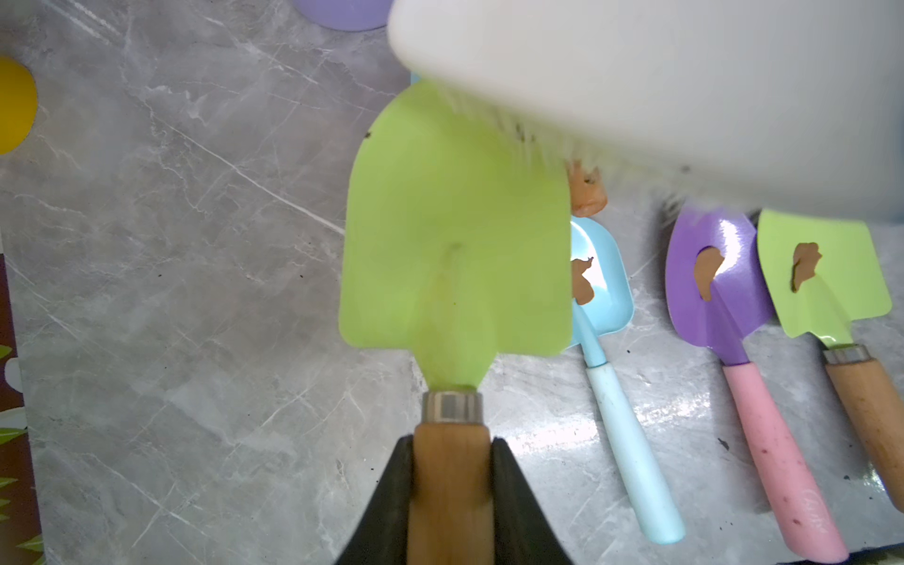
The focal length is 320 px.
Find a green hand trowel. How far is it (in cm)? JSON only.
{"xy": [456, 271], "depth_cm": 10.1}
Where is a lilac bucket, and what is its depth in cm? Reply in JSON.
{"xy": [343, 20], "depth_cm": 25.3}
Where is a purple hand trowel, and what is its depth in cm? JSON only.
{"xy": [717, 295], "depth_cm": 21.6}
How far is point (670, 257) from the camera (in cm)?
20.9
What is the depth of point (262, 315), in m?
0.262
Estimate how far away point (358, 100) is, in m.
0.259
